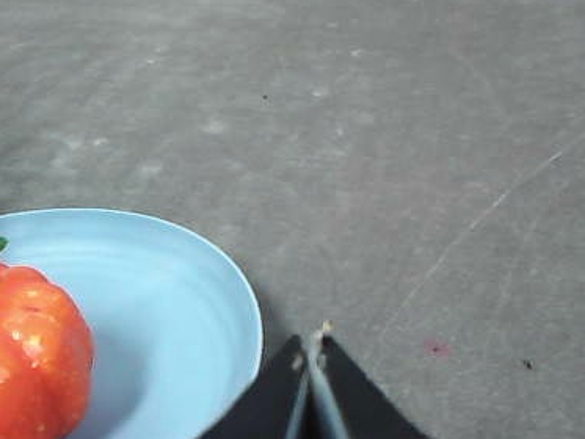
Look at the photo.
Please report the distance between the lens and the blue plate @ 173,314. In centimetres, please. 31.7 centimetres, roughly.
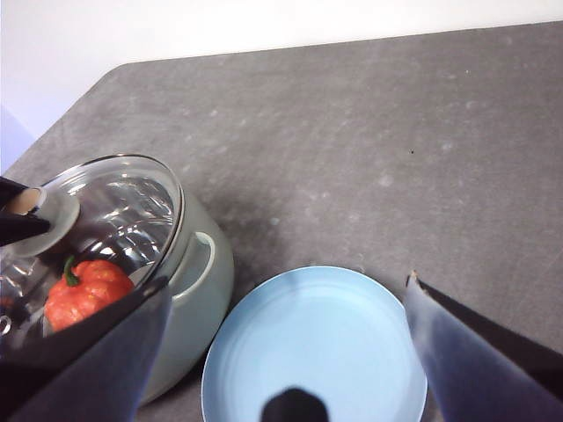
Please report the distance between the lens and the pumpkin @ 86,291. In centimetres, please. 37.1 centimetres, roughly.
